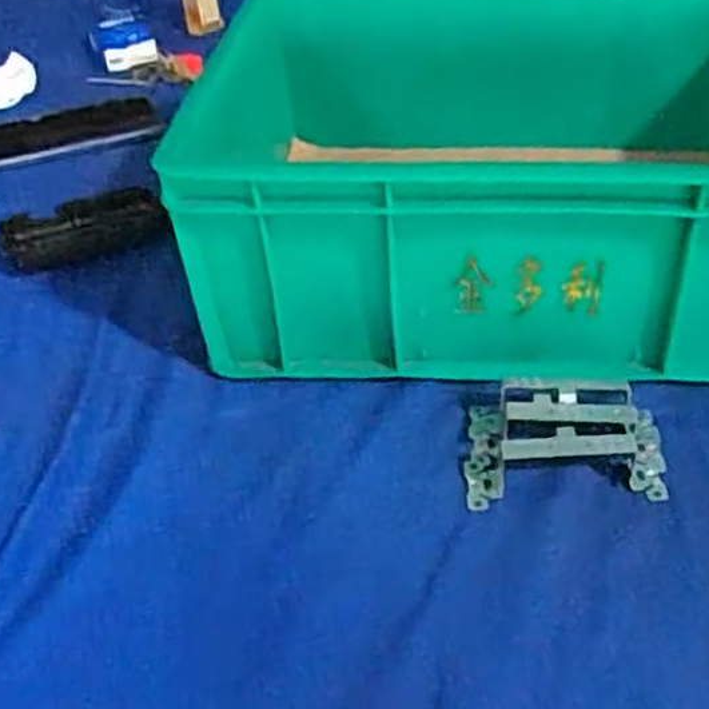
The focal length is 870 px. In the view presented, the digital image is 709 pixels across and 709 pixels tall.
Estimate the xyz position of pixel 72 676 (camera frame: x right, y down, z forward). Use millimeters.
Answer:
(-122, 141, 401)

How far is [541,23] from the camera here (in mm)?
641

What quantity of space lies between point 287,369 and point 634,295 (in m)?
0.209

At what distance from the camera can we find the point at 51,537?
17.83 inches

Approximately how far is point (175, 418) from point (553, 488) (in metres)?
0.219

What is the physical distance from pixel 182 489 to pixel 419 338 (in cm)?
15.6

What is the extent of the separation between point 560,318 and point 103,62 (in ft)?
2.030

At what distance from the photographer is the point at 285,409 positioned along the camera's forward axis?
0.516 metres

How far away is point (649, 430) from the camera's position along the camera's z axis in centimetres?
47.4

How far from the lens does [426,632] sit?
1.328ft

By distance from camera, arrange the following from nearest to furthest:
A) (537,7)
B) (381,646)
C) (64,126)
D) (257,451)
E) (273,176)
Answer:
(381,646), (273,176), (257,451), (537,7), (64,126)

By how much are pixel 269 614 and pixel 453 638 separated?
8.9 centimetres

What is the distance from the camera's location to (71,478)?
1.570 ft

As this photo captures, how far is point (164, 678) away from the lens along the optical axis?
40.1cm

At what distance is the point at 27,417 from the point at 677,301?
374mm

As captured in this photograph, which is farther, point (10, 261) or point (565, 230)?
point (10, 261)

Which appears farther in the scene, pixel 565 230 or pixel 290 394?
pixel 290 394

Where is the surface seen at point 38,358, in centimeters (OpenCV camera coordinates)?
(-19.4, 0.2, 56.6)

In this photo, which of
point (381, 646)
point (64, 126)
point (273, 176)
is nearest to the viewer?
point (381, 646)

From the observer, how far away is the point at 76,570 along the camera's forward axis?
1.445 feet

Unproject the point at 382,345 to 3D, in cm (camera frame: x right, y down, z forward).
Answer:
(1.8, -0.6, 51.8)

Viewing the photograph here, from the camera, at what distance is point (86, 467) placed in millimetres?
486

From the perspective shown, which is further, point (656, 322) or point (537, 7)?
point (537, 7)
